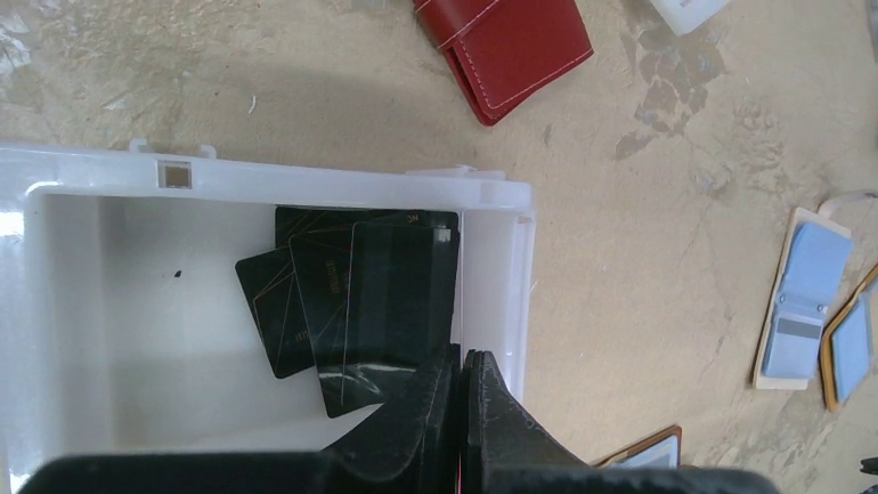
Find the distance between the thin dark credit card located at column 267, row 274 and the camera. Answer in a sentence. The estimated depth of the thin dark credit card located at column 267, row 274 from the camera is 19.7 centimetres.
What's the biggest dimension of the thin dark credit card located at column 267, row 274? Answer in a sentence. The real-world length of the thin dark credit card located at column 267, row 274 comes to approximately 5.2 centimetres.
